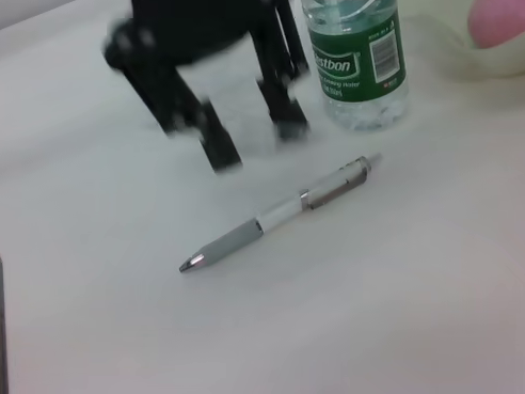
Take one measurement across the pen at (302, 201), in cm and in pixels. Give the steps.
True size ≈ 13.8 cm
Endpoints: (179, 270), (371, 164)
Apparent size = √((371 − 179)² + (270 − 164)²) = 219 px
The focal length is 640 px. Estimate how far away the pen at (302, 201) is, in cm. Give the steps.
Distance = focal length × true size / apparent size = 640 × 13.8 / 219 = 40.3 cm
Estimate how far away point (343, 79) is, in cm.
42.6
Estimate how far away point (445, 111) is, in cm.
44.7
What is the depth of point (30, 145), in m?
0.56
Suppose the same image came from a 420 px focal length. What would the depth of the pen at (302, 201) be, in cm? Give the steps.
Distance = focal length × true size / apparent size = 420 × 13.8 / 219 = 26.5 cm
